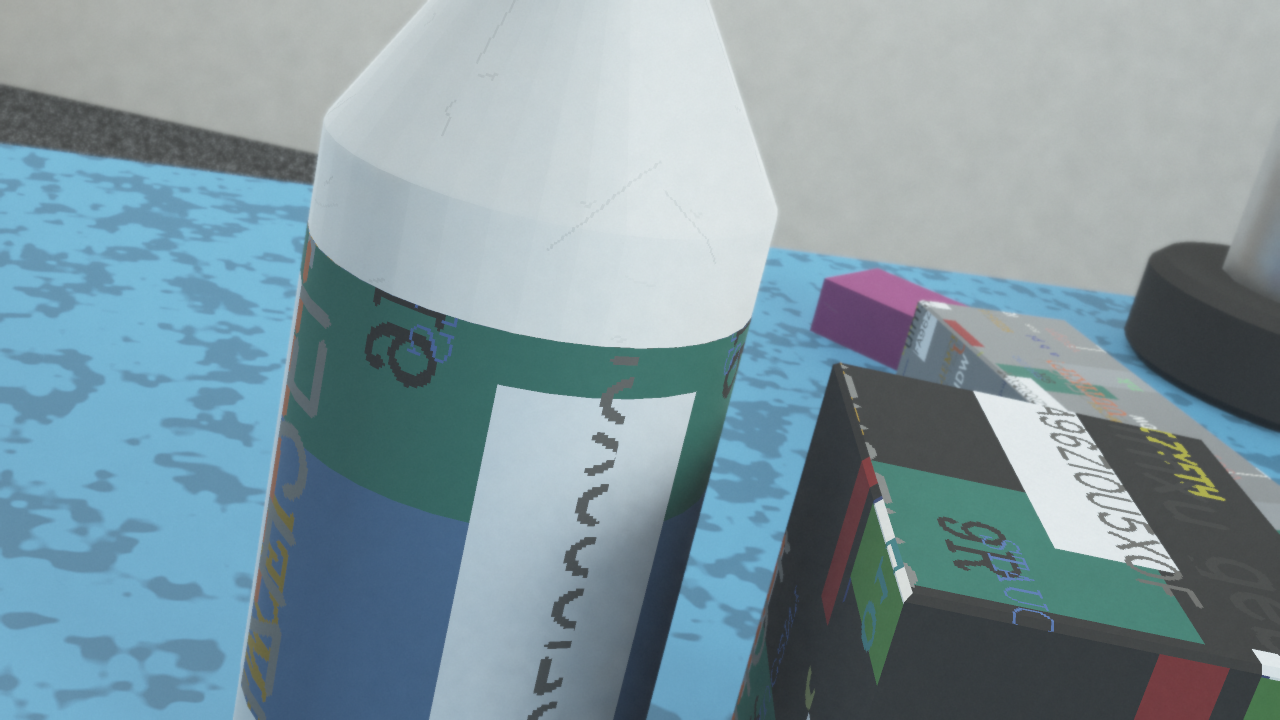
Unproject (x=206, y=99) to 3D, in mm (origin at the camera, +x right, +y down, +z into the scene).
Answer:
(-893, -536, 3160)

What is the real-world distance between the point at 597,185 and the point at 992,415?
7.3 centimetres

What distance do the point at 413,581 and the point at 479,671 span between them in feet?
0.049

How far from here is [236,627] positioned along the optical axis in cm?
26.0

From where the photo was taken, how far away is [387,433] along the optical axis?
0.187 meters

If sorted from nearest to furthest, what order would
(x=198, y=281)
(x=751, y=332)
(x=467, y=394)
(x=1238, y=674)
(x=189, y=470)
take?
(x=1238, y=674), (x=467, y=394), (x=189, y=470), (x=198, y=281), (x=751, y=332)

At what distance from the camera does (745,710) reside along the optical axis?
23.4 cm

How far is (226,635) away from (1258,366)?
35.1cm

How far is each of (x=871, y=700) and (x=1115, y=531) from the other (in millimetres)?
43

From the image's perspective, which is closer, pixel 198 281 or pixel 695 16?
pixel 695 16

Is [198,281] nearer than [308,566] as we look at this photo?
No

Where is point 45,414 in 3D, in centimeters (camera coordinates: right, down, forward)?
(-12.2, 1.1, 31.6)

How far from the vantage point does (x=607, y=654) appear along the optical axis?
203 mm

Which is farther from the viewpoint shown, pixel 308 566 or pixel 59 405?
pixel 59 405

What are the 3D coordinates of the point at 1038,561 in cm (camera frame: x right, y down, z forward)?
(4.5, 2.3, 17.3)

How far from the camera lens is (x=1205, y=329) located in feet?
1.627

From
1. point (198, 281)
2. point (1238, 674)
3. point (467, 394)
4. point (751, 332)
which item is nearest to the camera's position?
point (1238, 674)

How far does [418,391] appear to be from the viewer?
0.184 meters

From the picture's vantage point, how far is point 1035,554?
0.175 m

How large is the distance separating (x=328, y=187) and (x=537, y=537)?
0.165 ft

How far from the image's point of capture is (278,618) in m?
0.205

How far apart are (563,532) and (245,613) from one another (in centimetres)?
9.7

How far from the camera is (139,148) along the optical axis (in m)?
2.953
